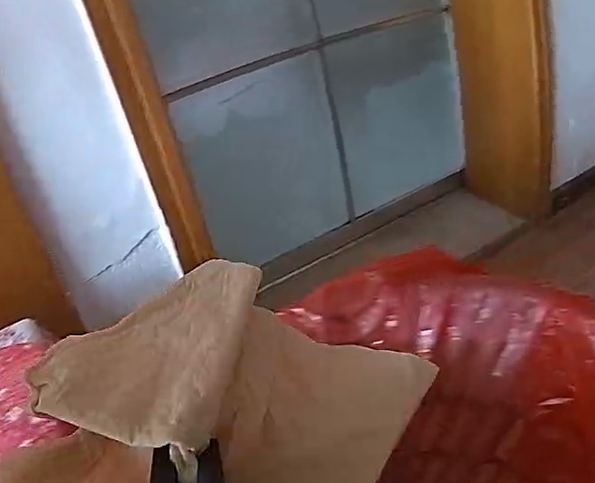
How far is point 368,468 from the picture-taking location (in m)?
0.117

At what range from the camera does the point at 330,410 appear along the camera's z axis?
123mm

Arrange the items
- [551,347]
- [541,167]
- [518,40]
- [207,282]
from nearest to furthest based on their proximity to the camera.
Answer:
[207,282], [551,347], [518,40], [541,167]

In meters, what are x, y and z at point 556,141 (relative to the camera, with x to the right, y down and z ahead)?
(0.734, -0.294, 1.450)

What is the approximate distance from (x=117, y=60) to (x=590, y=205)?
1.419 metres

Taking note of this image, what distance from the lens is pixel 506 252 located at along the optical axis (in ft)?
4.772

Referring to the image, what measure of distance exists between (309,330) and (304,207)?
47.42 inches

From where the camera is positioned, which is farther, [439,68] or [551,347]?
[439,68]

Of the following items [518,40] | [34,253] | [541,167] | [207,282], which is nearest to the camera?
[207,282]

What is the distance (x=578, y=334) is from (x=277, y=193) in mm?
1188

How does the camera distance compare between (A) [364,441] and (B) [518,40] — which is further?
(B) [518,40]

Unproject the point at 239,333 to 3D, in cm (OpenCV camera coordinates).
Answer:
(-1.3, 2.1, 12.9)

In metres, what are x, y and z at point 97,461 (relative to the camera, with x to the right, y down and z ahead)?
(-0.045, 0.050, 0.116)

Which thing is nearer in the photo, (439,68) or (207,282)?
(207,282)

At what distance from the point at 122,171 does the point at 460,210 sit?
1.093 meters

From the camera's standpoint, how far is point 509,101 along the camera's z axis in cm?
141.2

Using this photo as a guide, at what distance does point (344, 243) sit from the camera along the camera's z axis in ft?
5.177

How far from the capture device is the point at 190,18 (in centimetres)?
113.3

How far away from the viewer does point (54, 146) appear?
796mm

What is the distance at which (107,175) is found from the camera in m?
0.858

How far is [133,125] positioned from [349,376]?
2.560 ft

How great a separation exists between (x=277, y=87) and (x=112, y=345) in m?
1.238

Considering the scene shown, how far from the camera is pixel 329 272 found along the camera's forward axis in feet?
4.877
